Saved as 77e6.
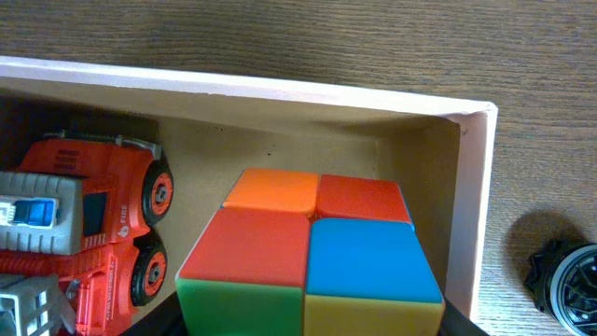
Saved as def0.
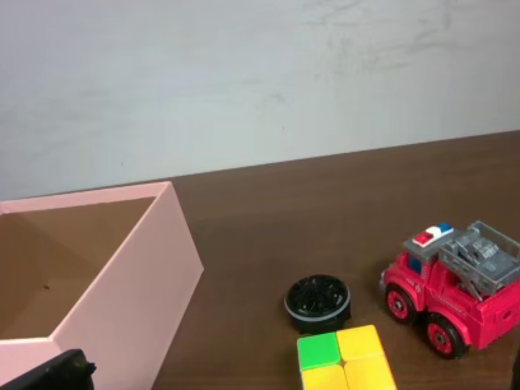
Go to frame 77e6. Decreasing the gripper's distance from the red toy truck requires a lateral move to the left.
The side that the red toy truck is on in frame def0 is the right.
